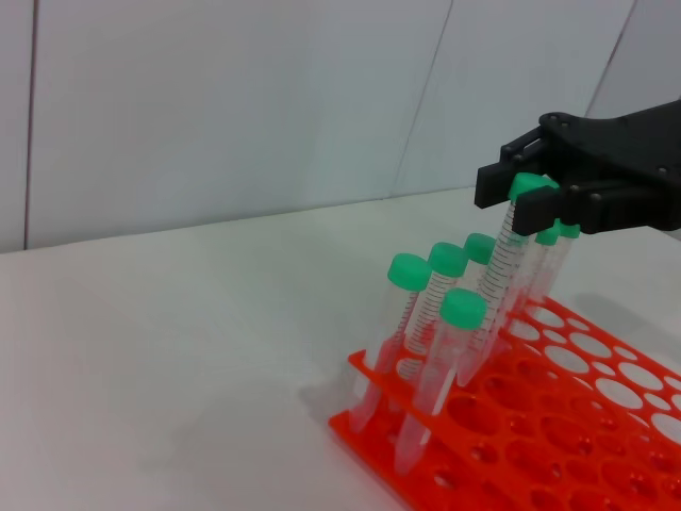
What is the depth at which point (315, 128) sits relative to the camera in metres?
0.616

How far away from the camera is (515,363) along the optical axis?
0.401 metres

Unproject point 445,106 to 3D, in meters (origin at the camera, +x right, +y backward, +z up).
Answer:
(0.126, -0.731, 0.170)

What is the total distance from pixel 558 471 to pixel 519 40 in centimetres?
57.1

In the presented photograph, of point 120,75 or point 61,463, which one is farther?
point 120,75

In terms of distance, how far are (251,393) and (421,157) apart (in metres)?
0.435

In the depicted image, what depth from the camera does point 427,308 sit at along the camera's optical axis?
0.368 m

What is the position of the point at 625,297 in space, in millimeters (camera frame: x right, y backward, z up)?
(298, -667, -40)

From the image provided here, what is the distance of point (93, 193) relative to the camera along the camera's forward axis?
0.499 meters

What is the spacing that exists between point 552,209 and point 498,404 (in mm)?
119

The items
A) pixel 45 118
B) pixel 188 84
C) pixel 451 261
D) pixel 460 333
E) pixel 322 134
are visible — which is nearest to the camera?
pixel 460 333

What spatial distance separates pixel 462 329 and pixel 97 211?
324 mm

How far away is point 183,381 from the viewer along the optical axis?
38.6 centimetres

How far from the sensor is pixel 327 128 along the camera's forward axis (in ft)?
2.055

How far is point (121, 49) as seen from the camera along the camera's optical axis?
459 mm

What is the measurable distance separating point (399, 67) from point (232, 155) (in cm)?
20.2

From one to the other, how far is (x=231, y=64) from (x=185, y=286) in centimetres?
18.5

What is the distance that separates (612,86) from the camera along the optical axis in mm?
929

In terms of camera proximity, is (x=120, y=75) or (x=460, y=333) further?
(x=120, y=75)

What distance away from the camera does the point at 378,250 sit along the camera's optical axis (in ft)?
2.007

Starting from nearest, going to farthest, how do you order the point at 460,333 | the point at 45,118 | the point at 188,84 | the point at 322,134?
the point at 460,333, the point at 45,118, the point at 188,84, the point at 322,134

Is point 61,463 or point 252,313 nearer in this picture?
point 61,463

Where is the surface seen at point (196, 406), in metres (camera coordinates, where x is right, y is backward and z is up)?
(-0.078, -0.370, -0.084)
